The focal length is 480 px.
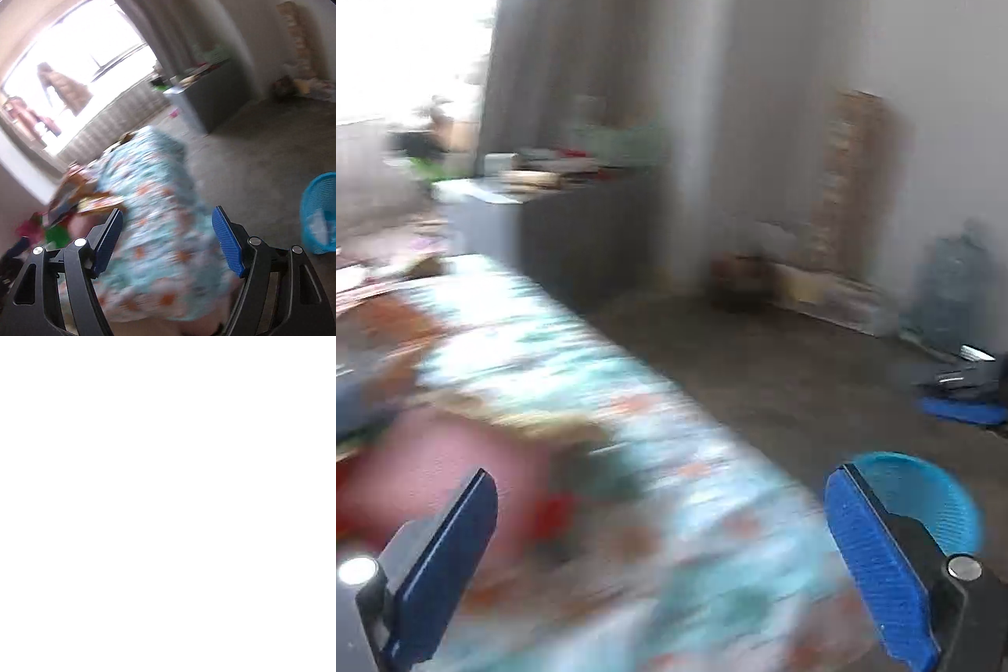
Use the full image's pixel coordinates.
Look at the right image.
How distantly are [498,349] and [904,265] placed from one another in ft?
5.699

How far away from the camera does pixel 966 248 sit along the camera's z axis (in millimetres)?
1388

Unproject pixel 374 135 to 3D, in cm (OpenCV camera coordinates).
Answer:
(-142.2, -97.7, 183.7)

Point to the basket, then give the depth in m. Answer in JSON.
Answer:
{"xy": [941, 500], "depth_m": 0.696}

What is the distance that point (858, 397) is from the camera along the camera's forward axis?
4.139ft

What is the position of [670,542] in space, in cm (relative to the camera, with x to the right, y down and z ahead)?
(0.0, 11.7, 25.5)

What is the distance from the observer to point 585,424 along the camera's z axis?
32.2 centimetres

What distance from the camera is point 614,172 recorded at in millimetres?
1436

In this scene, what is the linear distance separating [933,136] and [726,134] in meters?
0.797

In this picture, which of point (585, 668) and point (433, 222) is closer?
point (585, 668)

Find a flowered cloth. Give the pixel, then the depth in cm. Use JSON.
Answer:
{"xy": [630, 633], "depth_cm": 19.9}

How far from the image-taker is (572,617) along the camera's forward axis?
0.666 feet

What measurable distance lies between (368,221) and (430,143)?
2.463 ft

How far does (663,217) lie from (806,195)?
2.198 feet

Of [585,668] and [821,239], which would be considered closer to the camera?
[585,668]

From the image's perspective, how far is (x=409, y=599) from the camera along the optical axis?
0.210ft

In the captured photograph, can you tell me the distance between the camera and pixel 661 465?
1.017 ft

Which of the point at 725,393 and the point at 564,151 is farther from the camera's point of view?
the point at 564,151

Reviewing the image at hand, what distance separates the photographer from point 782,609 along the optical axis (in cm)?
22.1
